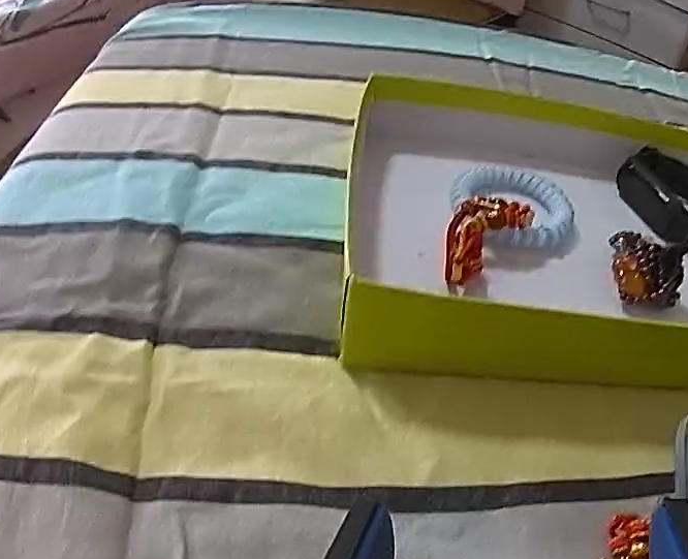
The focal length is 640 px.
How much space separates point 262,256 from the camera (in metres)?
0.227

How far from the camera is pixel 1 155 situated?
0.590 meters

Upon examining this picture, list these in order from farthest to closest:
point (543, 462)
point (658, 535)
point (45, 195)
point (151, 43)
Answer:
point (151, 43), point (45, 195), point (543, 462), point (658, 535)

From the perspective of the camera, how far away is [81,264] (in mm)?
213

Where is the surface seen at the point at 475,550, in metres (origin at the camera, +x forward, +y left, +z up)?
(0.151, -0.032, -0.070)

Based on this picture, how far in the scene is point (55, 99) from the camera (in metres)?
0.615

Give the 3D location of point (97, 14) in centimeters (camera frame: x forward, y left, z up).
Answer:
(58.8, 27.1, 27.1)

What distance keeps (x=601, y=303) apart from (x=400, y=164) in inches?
4.37

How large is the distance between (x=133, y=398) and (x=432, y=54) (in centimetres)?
30.2

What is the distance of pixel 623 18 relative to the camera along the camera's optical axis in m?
1.184

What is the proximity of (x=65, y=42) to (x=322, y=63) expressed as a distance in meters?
0.366

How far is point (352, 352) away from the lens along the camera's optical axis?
189 millimetres

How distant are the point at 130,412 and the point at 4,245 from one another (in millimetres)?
100

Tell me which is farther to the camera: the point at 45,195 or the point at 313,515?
the point at 45,195

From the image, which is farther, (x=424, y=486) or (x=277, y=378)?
(x=277, y=378)

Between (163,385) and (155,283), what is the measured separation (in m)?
0.042

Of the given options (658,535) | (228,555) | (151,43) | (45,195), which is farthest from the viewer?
(151,43)

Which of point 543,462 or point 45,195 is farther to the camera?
point 45,195

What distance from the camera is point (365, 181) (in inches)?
10.61

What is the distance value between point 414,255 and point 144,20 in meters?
0.295

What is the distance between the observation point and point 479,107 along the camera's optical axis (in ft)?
0.953

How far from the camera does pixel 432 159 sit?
11.40 inches

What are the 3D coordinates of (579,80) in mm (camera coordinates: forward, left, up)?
(395, -151, 139)
